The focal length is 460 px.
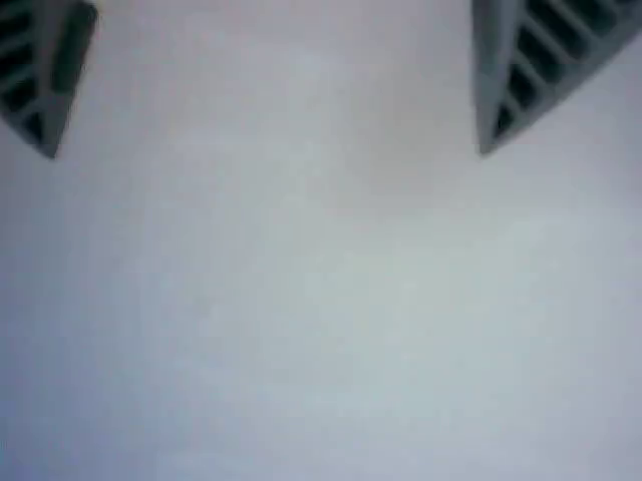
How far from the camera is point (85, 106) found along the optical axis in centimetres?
17.4

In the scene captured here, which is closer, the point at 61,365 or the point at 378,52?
the point at 61,365

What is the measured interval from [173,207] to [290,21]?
0.10 metres

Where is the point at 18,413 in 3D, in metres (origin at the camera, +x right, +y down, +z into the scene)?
(-0.089, 0.055, 0.140)

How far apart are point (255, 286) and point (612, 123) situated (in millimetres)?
199

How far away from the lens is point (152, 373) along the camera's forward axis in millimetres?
151

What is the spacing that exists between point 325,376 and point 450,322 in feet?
0.18

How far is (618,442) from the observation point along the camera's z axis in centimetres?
18.0

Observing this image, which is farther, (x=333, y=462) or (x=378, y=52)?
(x=378, y=52)

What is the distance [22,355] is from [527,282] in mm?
190

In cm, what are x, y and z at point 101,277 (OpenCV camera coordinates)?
(-7.1, 1.4, 15.7)

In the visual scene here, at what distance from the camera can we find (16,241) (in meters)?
0.15

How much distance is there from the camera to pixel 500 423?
17.2cm

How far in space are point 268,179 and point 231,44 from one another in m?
0.06

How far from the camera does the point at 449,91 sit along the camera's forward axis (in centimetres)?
21.5

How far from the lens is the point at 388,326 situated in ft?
0.57

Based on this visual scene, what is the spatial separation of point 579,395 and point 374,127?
0.14m

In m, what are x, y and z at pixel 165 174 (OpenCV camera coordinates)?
(-0.055, -0.023, 0.173)

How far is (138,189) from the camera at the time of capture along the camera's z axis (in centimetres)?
16.9

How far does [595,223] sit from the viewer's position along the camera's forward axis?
0.21m
